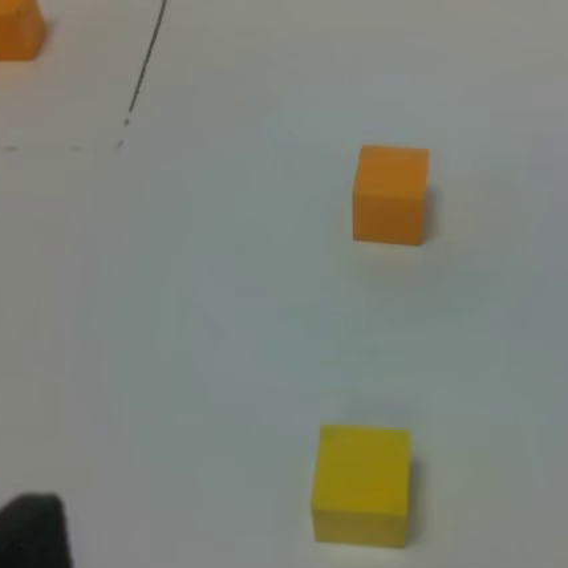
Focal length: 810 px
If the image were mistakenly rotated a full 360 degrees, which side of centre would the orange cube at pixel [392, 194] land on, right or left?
Right
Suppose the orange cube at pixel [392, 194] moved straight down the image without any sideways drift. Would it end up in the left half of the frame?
No
